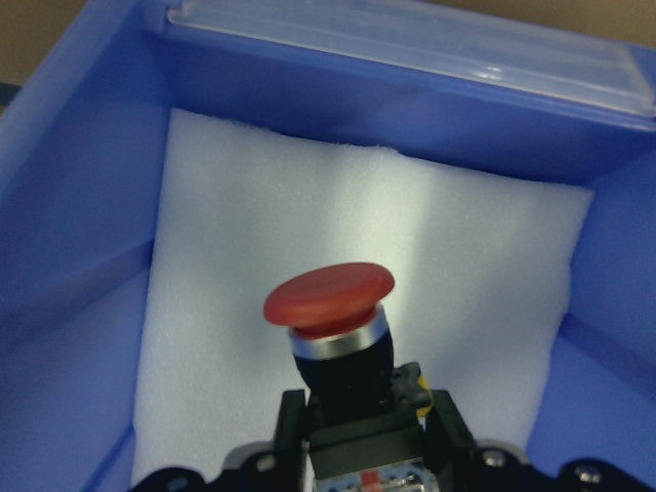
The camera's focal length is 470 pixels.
the on-screen vertical direction for getting the red cap at (326,301) to the foam is up
toward the foam, the camera-relative depth direction for the red cap at (326,301): farther
